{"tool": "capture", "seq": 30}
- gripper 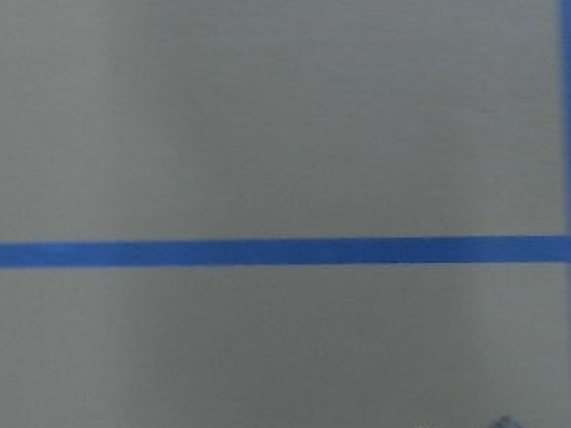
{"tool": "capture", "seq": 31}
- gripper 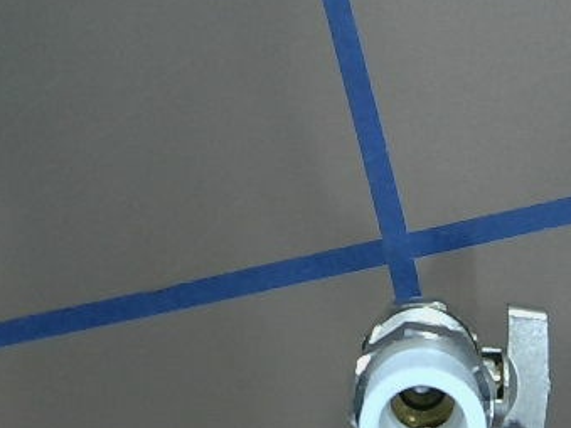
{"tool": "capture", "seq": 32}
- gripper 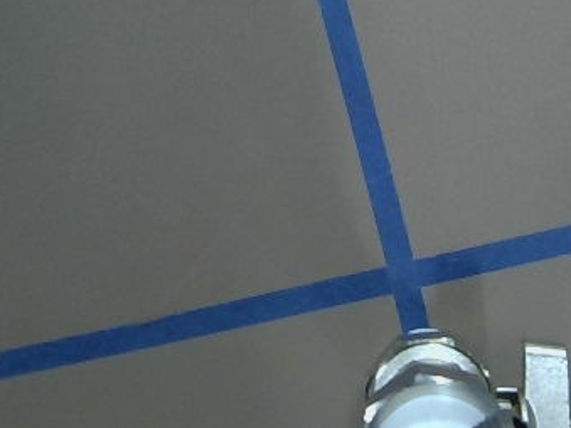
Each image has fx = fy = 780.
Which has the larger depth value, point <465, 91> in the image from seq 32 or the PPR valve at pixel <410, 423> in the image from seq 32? Between point <465, 91> in the image from seq 32 and the PPR valve at pixel <410, 423> in the image from seq 32, the one lying at greater depth is point <465, 91> in the image from seq 32.
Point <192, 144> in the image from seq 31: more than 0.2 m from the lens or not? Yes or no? yes
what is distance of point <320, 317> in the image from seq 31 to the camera From where the picture was taken, point <320, 317> in the image from seq 31 is about 0.304 m away.
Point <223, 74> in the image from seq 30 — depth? Point <223, 74> in the image from seq 30 appears at a camera distance of 0.300 m.
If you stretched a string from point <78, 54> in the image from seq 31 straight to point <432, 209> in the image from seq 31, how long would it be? Point <78, 54> in the image from seq 31 and point <432, 209> in the image from seq 31 sit about 0.152 m from each other.
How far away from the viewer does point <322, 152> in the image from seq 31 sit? Along the camera's viewing axis, point <322, 152> in the image from seq 31 is 0.298 m out.
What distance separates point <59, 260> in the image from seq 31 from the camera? From where the picture was taken, point <59, 260> in the image from seq 31 is about 0.322 m away.
